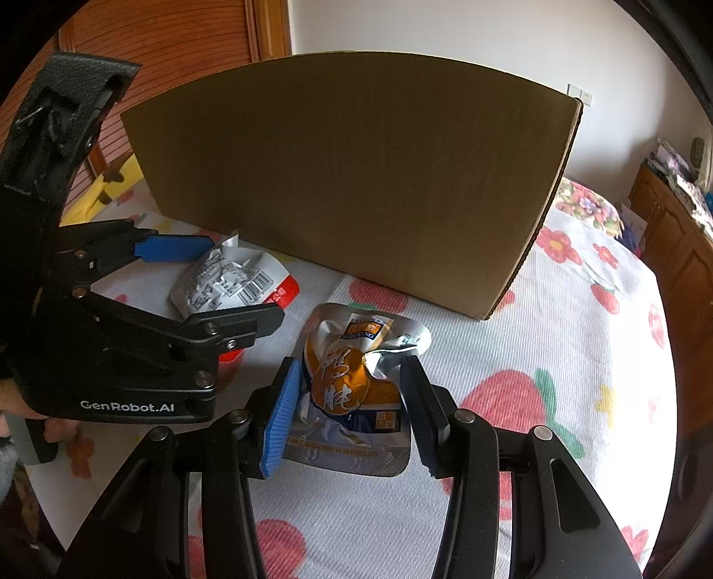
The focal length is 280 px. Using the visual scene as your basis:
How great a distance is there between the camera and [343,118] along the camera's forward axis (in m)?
0.088

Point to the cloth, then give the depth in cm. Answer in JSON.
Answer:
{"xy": [556, 356], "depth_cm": 12.2}

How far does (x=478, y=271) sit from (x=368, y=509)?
114mm

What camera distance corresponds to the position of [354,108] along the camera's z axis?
0.083 metres

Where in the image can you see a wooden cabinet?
[677, 249]

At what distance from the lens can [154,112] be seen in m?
0.115

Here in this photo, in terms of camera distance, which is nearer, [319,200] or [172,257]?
[319,200]

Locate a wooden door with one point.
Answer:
(169,40)

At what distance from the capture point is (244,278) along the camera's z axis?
144 millimetres

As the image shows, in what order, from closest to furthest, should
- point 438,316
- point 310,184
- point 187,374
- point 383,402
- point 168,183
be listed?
1. point 187,374
2. point 383,402
3. point 310,184
4. point 438,316
5. point 168,183

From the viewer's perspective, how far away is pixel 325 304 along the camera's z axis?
0.143 metres

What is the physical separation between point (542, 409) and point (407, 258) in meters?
0.106

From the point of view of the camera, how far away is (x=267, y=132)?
0.347 feet

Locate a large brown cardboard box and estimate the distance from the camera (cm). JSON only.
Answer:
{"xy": [356, 177], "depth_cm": 10.8}

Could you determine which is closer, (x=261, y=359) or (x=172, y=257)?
(x=261, y=359)

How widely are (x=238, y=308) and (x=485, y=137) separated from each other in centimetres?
11.9

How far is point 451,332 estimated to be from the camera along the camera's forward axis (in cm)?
13.7

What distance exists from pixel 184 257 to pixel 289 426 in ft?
0.452

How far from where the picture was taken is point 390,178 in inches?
3.98

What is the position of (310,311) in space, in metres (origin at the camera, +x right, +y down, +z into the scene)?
(-0.021, 0.009, 0.148)

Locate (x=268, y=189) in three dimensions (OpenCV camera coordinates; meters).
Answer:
(-0.044, -0.057, 0.136)
